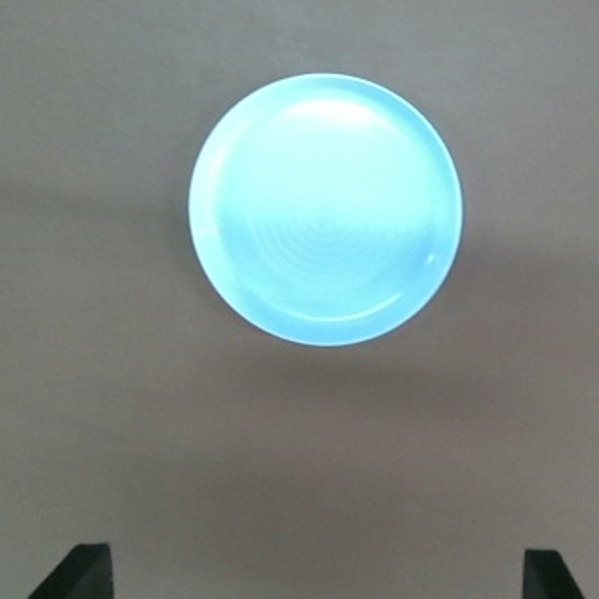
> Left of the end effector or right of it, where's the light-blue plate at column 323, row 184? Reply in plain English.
Looks like left.
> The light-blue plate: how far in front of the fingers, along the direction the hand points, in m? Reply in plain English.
Estimated 0.337 meters.
